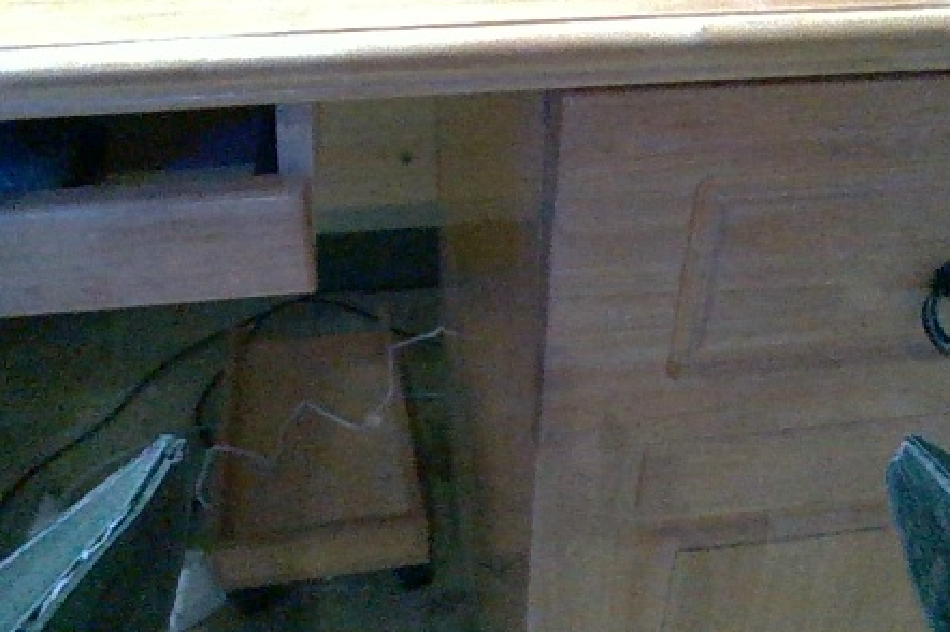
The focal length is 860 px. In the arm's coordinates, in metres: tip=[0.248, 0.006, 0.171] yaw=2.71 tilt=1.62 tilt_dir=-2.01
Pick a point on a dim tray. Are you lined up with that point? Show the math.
Dim tray: at (35, 254)
Spot straight below the gripper: (529, 560)
Error right in the image: about -0.180 m
Error up in the image: about 0.225 m
Image right, in the arm's axes = (cos(yaw), sin(yaw)) = (cos(2.71), sin(2.71)) = (-0.908, 0.418)
Image up, in the arm's axes = (-sin(yaw), cos(yaw)) = (-0.418, -0.908)
Move = error right * image right + error up * image up = -0.180 * (-0.908, 0.418) + 0.225 * (-0.418, -0.908) = (0.069, -0.280) m
New position = tip + move = (0.248, 0.006) + (0.069, -0.280) = (0.317, -0.274) m
Distance to move = sqrt(0.069^2 + (-0.280)^2) = 0.288 m
Lined up (within 0.02 m)? 0.288 >= 0.02, so no
